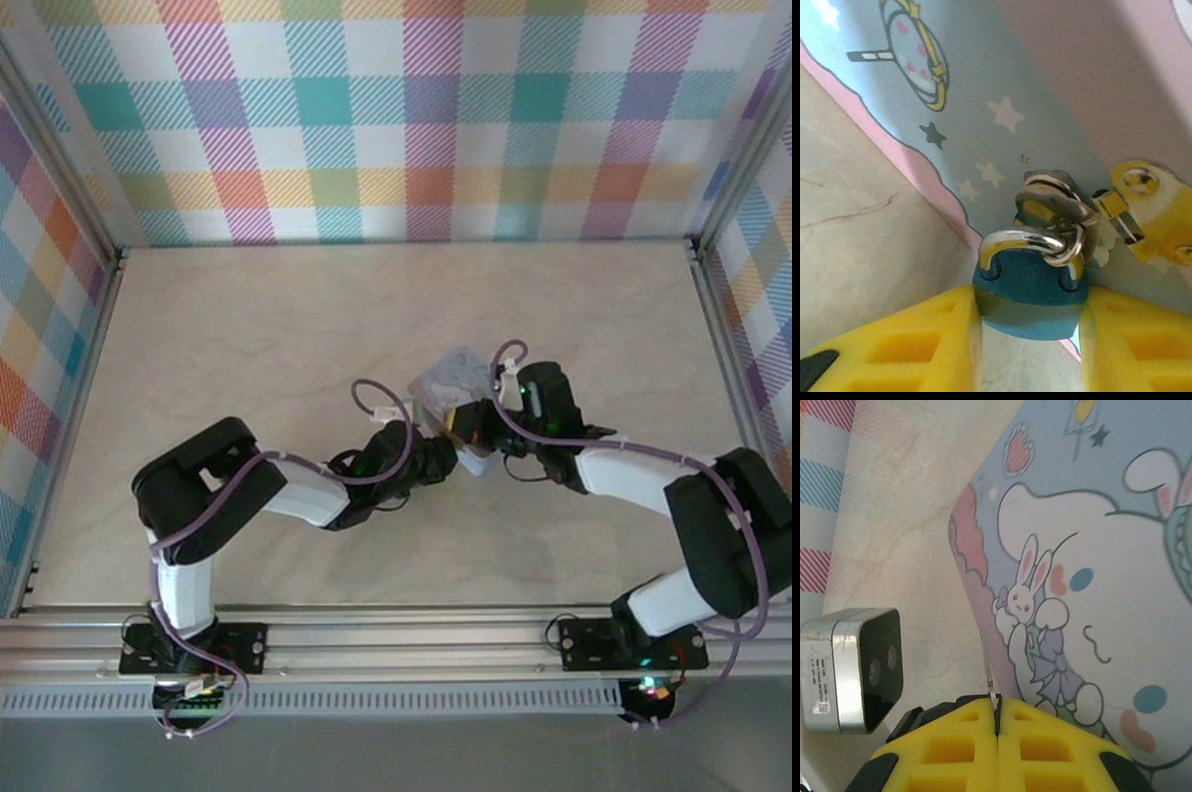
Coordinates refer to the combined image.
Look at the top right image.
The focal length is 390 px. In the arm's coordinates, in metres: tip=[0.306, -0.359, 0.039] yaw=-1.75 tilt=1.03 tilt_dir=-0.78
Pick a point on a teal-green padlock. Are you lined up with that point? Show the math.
Teal-green padlock: pixel (1031, 297)
Going straight down, the gripper lands at: (1031, 308)
Error right in the image ≈ -0.012 m
Error up in the image ≈ 0.003 m
Image right, in the arm's axes = (cos(yaw), sin(yaw)) = (cos(-1.75), sin(-1.75)) = (-0.178, -0.984)
Image up, in the arm's axes = (-sin(yaw), cos(yaw)) = (0.984, -0.178)
Move = error right × image right + error up × image up = -0.012 × (-0.178, -0.984) + 0.003 × (0.984, -0.178) = (0.005, 0.011) m
Target = tip + move = (0.306, -0.359) + (0.005, 0.011) = (0.311, -0.348) m
Length of the move = √(0.005² + 0.011²) = 0.012 m
Lined up (within 0.02 m)? 0.012 < 0.02, so yes
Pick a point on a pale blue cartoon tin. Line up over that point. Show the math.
Pale blue cartoon tin: pixel (964, 43)
Going straight down, the gripper lands at: (1031, 308)
Error right in the image ≈ -0.041 m
Error up in the image ≈ 0.040 m
Image right, in the arm's axes = (cos(yaw), sin(yaw)) = (cos(-1.75), sin(-1.75)) = (-0.178, -0.984)
Image up, in the arm's axes = (-sin(yaw), cos(yaw)) = (0.984, -0.178)
Move = error right × image right + error up × image up = -0.041 × (-0.178, -0.984) + 0.040 × (0.984, -0.178) = (0.047, 0.033) m
Target = tip + move = (0.306, -0.359) + (0.047, 0.033) = (0.353, -0.326) m
Length of the move = √(0.047² + 0.033²) = 0.057 m
Lined up before the move (within 0.02 m)? 0.057 ≥ 0.02, so no
